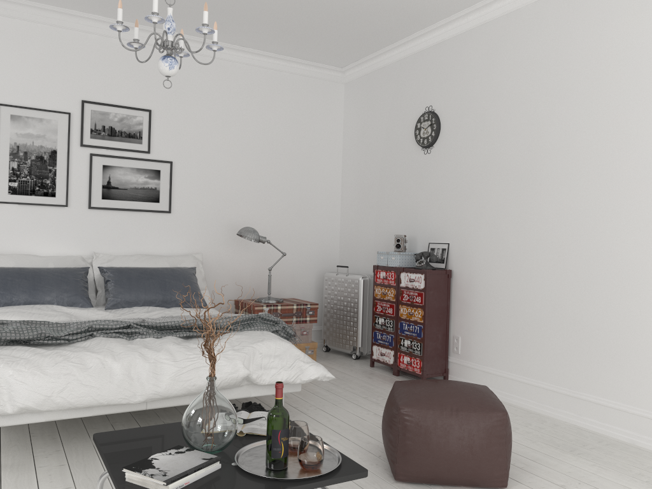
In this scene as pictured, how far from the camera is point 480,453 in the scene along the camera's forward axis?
2.58 meters

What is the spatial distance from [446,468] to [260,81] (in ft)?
14.2

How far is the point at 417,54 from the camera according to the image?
5.16 m

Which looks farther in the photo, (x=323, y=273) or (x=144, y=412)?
(x=323, y=273)

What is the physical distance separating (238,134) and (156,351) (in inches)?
121

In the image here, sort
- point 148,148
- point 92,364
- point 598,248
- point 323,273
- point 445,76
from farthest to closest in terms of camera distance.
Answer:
1. point 323,273
2. point 148,148
3. point 445,76
4. point 598,248
5. point 92,364

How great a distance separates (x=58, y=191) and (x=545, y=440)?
4.20 meters

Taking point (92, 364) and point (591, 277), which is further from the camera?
point (591, 277)

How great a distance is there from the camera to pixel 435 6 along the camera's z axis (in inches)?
176

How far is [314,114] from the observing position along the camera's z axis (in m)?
6.07

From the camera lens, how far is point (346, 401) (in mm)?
4021

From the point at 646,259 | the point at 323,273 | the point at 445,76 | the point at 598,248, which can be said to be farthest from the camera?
the point at 323,273

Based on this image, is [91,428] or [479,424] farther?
[91,428]

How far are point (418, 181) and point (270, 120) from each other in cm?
172

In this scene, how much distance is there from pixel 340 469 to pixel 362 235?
13.0 ft

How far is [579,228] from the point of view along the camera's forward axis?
3677 mm

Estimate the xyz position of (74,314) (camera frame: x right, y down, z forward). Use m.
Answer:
(-1.84, 0.51, 4.12)

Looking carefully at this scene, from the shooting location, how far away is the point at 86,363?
113 inches

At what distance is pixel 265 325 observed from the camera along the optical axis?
3722 millimetres

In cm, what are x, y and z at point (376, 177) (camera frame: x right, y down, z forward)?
(51, -67, 567)

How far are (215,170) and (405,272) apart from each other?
2.13 metres

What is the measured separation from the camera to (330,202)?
6.19m

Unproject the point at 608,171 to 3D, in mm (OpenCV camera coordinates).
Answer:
(1756, -453, 3512)
